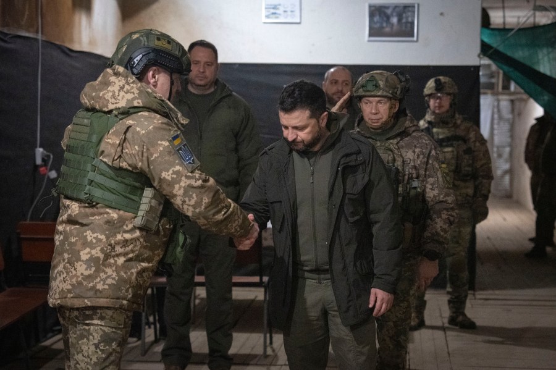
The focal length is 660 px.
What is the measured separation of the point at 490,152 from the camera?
1445cm

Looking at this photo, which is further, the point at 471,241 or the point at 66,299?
the point at 471,241

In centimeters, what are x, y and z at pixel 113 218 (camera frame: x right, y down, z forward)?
(-65, 13, 260)

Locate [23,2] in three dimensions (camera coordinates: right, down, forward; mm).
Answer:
(-1744, -1250, 4512)

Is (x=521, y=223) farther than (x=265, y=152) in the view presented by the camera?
Yes

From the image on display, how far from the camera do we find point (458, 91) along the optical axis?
6.40 meters

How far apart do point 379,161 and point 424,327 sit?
2846 mm

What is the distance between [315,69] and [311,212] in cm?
389

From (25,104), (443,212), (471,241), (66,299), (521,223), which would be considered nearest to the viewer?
(66,299)

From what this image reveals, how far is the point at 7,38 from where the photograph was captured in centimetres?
432

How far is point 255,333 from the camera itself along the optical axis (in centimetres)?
521

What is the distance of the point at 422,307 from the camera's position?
5.29m

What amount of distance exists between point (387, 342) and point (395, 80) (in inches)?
54.2

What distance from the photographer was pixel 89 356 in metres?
2.59

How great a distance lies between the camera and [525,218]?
1170cm

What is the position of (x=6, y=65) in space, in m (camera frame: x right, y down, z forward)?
(-1.80, -0.79, 4.36)

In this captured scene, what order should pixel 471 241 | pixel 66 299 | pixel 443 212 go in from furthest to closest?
pixel 471 241 > pixel 443 212 > pixel 66 299

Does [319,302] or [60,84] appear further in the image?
[60,84]

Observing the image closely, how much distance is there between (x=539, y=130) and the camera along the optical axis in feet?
27.3

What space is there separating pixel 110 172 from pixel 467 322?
144 inches

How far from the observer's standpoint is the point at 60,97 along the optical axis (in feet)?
16.4

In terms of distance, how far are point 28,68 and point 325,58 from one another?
9.77 ft

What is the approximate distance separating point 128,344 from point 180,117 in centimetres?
265
